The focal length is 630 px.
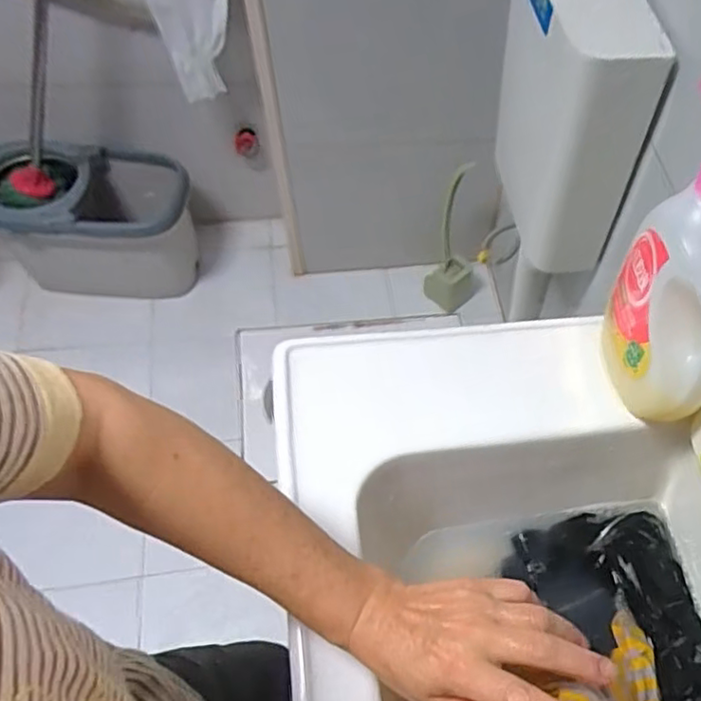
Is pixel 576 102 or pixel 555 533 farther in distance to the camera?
pixel 576 102

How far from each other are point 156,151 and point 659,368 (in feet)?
5.359

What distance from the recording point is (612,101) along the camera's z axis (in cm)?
84.0

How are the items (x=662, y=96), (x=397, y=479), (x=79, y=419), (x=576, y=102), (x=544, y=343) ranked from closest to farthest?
1. (x=79, y=419)
2. (x=397, y=479)
3. (x=544, y=343)
4. (x=662, y=96)
5. (x=576, y=102)

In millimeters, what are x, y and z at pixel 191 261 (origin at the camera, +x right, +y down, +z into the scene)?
(-399, -211, 1879)

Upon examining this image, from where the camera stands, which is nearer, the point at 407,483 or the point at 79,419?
the point at 79,419

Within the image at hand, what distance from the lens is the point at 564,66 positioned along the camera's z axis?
0.855 metres

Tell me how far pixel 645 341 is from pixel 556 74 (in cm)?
52.3

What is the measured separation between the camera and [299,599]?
377 millimetres

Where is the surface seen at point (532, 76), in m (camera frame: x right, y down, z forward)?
(0.266, -0.374, 0.937)

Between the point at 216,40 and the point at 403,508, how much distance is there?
1.295 metres

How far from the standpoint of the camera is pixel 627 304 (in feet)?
1.703

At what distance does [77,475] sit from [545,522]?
41.2 centimetres

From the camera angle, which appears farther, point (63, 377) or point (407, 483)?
point (407, 483)

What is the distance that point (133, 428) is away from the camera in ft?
1.208

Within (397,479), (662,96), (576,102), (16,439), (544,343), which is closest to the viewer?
(16,439)

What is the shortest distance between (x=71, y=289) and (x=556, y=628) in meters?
1.785

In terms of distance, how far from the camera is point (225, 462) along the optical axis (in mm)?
388

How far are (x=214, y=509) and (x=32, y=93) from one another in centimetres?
167.2

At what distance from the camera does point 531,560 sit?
1.836 ft

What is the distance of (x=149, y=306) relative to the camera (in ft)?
6.167

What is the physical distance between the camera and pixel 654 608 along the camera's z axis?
1.679 feet

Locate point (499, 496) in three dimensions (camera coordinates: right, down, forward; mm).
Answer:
(142, 140, 568)
